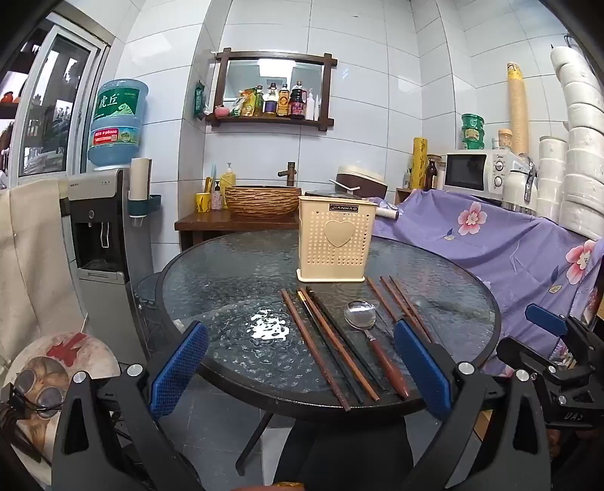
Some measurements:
For this image, determine the depth of the point at column 151, row 230. A rough figure will do. 96 centimeters.
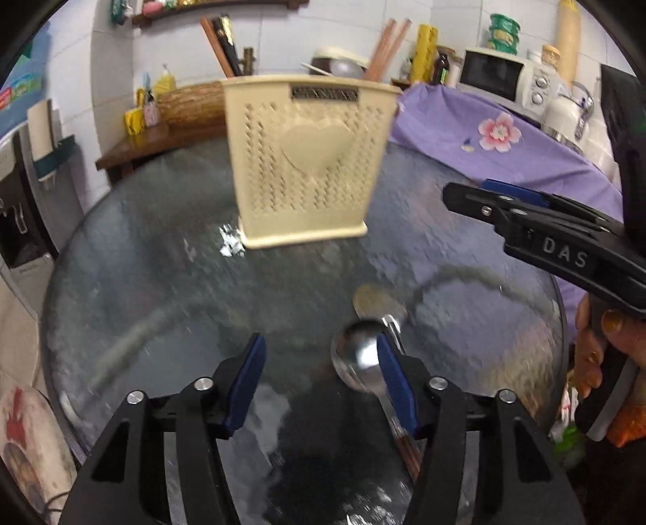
For this image, determine the depth of the point at column 113, row 237. A rough figure will do. 23 centimeters.
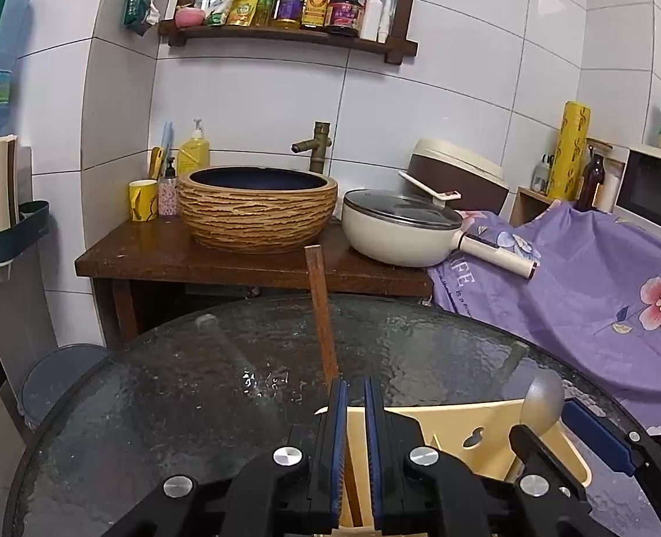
For this image, determine the depth of the point at column 527, row 86. A rough figure will do. 101 centimeters.
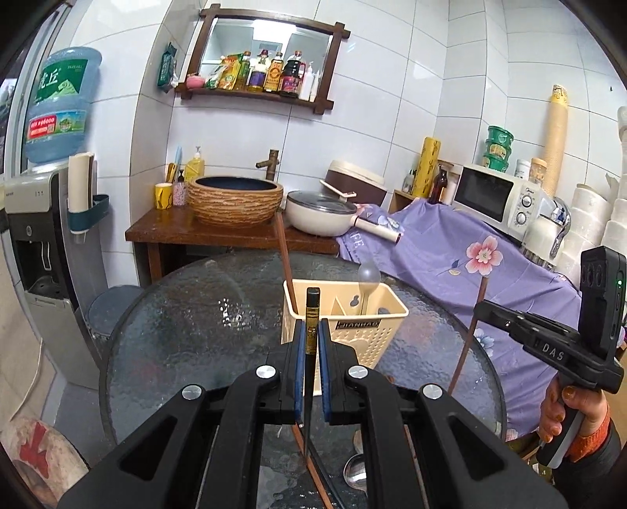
For this image, determine the depth of the point at column 113, row 304. A rough figure will do. 65 centimeters.
